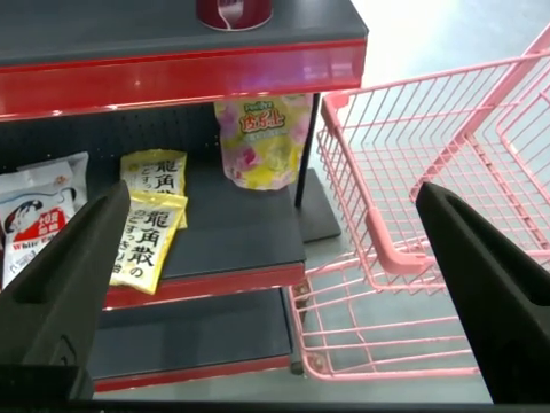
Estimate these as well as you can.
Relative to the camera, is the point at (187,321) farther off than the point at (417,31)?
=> No.
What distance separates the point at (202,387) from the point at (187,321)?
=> Approximately 6.8 inches.
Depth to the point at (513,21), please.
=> Approximately 91.7 inches.
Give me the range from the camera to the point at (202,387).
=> Approximately 38.1 inches.
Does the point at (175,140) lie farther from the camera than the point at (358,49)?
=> Yes.
